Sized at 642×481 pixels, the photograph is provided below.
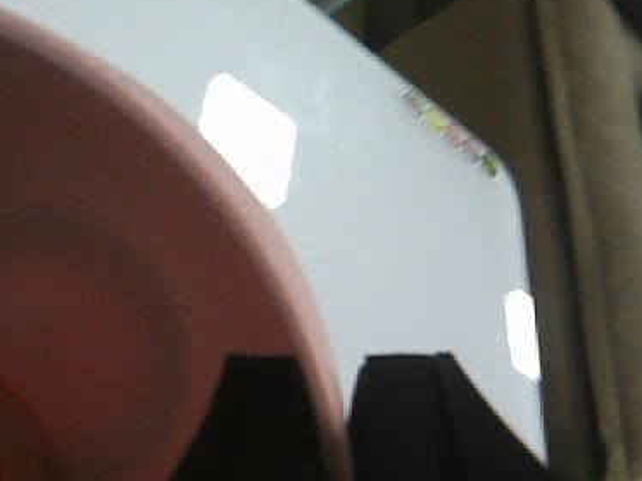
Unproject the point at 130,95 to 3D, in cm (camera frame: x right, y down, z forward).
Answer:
(-2.9, -2.2, 13.0)

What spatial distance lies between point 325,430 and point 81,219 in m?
0.08

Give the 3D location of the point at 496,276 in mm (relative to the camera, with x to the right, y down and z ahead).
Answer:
(153, 31, 745)

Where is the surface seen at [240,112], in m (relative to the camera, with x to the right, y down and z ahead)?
(-0.055, -0.087, 0.574)

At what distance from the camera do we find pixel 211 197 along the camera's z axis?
0.471 ft

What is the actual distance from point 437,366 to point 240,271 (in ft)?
0.16

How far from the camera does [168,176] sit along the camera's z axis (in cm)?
15.2

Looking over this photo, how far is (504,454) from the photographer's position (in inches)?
3.78

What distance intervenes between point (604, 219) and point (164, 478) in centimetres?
117.5

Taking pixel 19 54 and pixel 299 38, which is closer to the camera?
pixel 19 54

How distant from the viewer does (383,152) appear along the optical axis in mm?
689

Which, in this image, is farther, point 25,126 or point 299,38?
point 299,38

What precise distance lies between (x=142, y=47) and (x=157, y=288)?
0.39 m

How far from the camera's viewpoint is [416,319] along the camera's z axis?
0.63 meters

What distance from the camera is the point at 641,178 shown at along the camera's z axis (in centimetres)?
131.9

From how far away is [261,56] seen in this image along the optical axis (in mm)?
615

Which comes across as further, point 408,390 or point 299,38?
point 299,38

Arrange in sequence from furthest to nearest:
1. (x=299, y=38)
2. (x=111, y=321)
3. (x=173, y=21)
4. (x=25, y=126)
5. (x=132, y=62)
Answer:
1. (x=299, y=38)
2. (x=173, y=21)
3. (x=132, y=62)
4. (x=111, y=321)
5. (x=25, y=126)

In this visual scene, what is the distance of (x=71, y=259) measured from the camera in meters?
0.17

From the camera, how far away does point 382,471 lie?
0.10 m

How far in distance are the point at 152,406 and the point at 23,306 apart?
0.114 feet

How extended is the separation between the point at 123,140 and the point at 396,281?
1.616 ft

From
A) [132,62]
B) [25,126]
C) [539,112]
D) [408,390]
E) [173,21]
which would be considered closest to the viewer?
[408,390]
